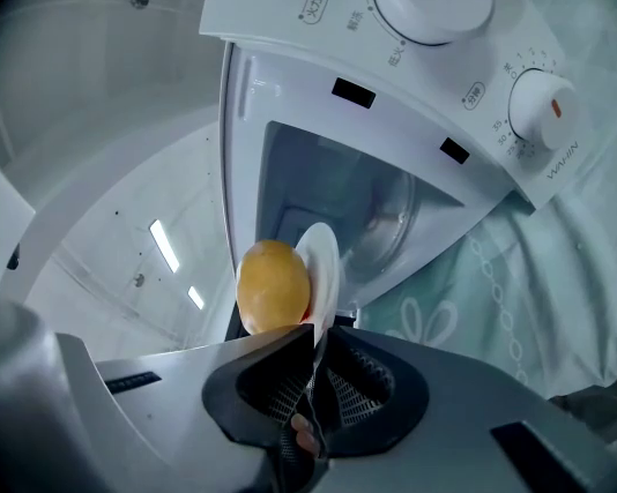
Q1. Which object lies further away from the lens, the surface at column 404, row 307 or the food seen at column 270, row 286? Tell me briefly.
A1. The surface at column 404, row 307, it's more distant.

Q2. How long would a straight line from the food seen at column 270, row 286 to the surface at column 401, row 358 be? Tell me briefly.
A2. I'd say 9.8 cm.

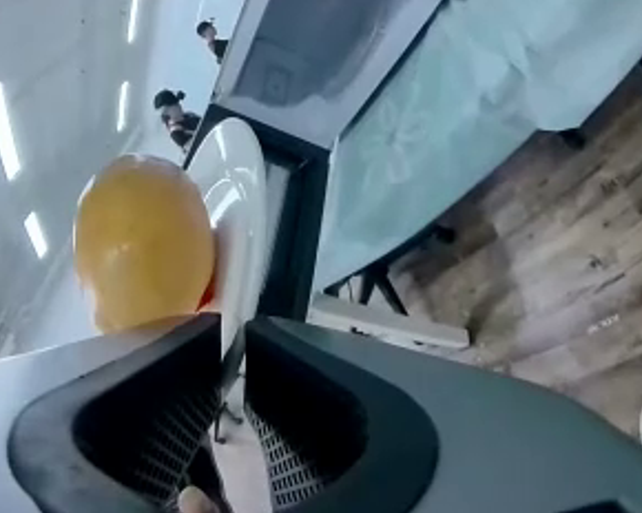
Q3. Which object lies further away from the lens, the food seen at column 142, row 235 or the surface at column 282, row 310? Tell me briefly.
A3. The surface at column 282, row 310, it's more distant.

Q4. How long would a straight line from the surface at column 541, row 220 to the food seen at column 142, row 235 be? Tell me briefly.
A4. I'd say 99.2 cm.

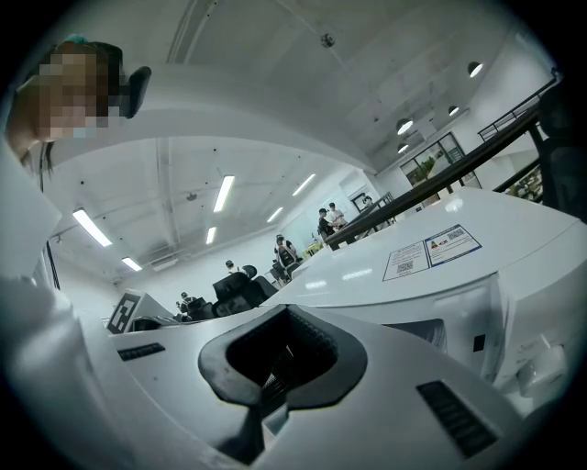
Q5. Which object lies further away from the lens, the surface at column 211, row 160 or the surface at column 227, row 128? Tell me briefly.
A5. The surface at column 211, row 160, it's more distant.

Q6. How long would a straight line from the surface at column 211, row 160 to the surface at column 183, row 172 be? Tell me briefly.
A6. I'd say 59.2 cm.

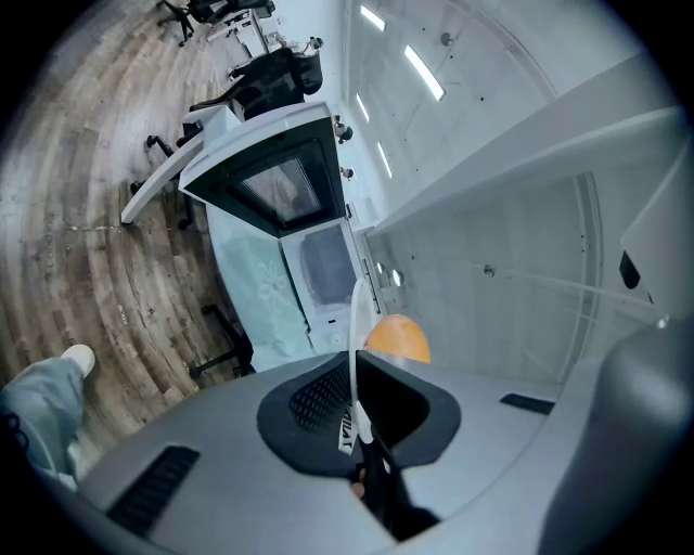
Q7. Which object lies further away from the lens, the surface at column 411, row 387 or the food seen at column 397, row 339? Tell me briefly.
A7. The food seen at column 397, row 339, it's more distant.

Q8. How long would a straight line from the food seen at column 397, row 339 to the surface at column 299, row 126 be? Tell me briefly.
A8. I'd say 21.3 cm.

